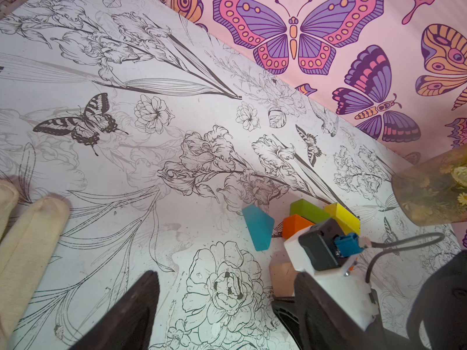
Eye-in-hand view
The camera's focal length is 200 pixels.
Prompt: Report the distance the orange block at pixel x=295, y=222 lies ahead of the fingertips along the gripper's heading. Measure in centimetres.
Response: about 16.8 centimetres

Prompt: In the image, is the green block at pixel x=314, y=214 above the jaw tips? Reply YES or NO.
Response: YES

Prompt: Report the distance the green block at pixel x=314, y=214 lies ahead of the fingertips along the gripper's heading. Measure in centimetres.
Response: about 19.2 centimetres

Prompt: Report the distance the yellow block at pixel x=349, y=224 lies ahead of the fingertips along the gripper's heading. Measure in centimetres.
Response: about 20.9 centimetres

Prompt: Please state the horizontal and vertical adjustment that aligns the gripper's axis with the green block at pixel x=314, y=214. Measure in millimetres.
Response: right 139 millimetres, down 113 millimetres

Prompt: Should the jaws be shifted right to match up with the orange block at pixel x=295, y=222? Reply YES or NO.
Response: YES

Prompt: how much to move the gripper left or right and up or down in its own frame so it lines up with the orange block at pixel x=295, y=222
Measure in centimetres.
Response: right 9.9 centimetres, down 10.9 centimetres

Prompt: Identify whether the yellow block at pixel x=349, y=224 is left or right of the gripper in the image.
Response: right

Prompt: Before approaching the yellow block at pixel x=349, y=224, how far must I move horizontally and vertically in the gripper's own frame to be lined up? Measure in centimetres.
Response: right 21.5 centimetres, down 14.7 centimetres

